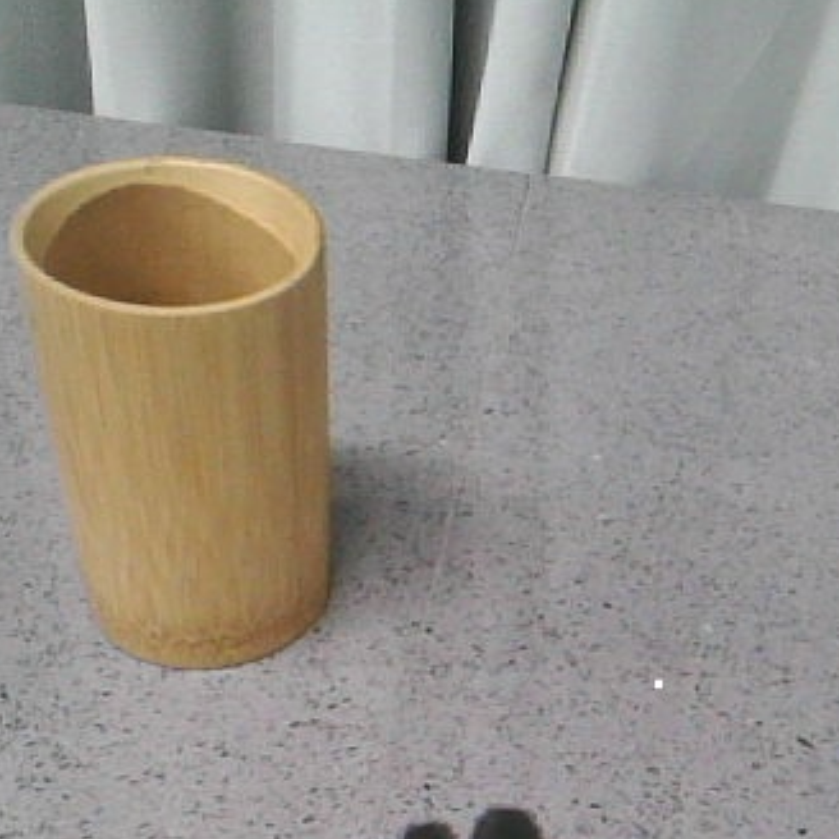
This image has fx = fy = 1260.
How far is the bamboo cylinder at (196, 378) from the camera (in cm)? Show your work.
Actual size ≈ 14.7 cm
Endpoints: (151, 159), (255, 658)
Apparent size = √((255 − 151)² + (658 − 159)²) = 510 px
Depth = focal length × actual size ÷ apparent size = 1260 × 14.7 ÷ 510 = 36.3 cm
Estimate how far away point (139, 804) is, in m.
0.350
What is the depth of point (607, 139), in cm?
63.4
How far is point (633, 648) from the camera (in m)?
0.407
